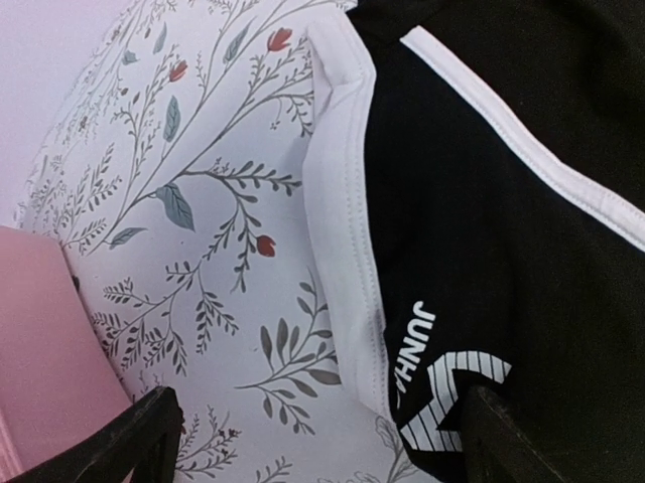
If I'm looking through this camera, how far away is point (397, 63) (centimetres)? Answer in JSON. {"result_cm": 11.2}
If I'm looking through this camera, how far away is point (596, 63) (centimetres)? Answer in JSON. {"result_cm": 8.0}
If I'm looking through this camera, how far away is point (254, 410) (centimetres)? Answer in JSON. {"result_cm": 13.1}
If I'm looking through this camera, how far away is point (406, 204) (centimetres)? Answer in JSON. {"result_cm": 10.5}
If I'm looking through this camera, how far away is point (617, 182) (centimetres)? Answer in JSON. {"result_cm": 7.5}
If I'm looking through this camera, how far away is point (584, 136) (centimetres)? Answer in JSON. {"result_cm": 8.2}
